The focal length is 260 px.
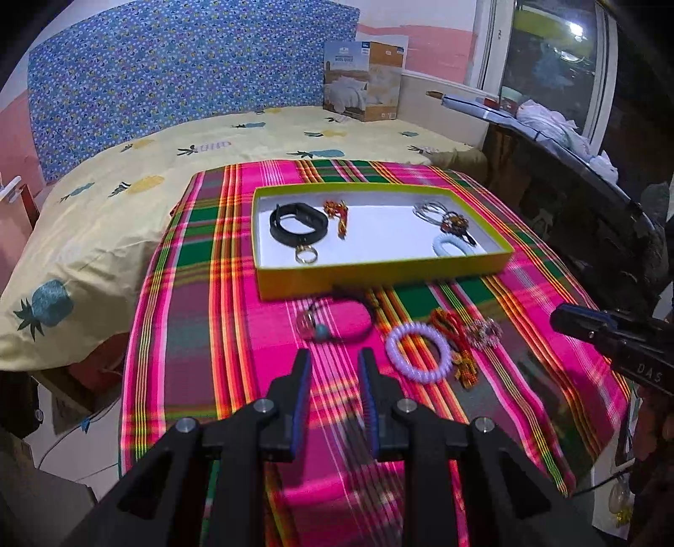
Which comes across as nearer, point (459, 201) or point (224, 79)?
point (459, 201)

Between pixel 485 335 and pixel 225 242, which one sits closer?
pixel 485 335

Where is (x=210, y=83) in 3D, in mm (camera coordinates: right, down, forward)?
(-628, -1053, 895)

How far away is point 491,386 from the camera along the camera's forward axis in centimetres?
16.5

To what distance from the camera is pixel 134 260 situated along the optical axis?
1.204 ft

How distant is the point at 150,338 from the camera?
162 millimetres

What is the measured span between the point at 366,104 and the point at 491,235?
1320 millimetres

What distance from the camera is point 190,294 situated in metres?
0.198

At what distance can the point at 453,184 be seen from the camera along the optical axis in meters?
0.448

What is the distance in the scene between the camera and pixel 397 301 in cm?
21.9

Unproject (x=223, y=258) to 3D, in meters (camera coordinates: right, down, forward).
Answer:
(-0.106, -0.029, 0.234)

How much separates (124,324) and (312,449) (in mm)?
509

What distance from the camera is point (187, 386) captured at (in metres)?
0.144

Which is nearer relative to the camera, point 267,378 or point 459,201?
point 267,378

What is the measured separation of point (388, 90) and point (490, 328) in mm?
1551

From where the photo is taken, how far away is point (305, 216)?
0.276 meters

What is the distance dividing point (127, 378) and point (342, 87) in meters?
1.667

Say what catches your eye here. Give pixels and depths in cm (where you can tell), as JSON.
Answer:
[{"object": "dark cluttered desk", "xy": [590, 177]}, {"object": "lilac coil bracelet", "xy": [420, 352]}, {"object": "gold ring", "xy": [306, 255]}, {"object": "cardboard package", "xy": [365, 82], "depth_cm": 107.4}, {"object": "red-orange cord", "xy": [460, 343]}, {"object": "black band", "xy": [298, 223]}]
